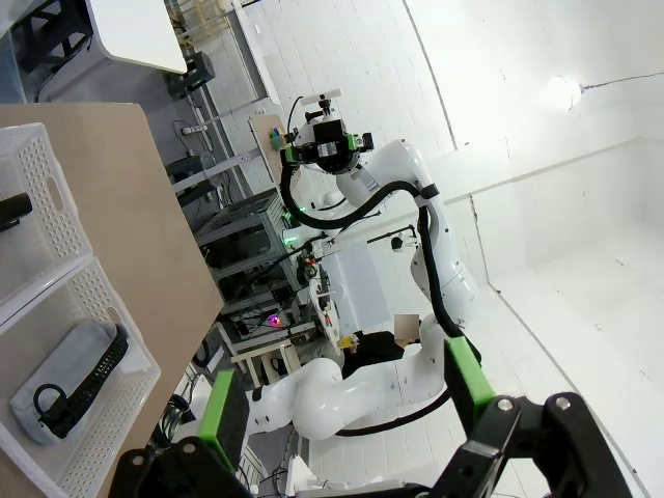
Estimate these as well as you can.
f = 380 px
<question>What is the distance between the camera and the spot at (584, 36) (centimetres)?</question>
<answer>It's about 331.7 centimetres away.</answer>
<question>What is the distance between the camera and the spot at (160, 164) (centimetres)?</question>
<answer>It's about 88.3 centimetres away.</answer>
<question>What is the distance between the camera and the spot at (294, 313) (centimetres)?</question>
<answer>It's about 297.0 centimetres away.</answer>
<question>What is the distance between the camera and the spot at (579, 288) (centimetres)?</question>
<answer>It's about 378.0 centimetres away.</answer>
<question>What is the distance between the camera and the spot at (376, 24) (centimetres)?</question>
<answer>It's about 349.4 centimetres away.</answer>
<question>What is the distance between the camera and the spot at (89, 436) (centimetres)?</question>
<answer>It's about 40.0 centimetres away.</answer>
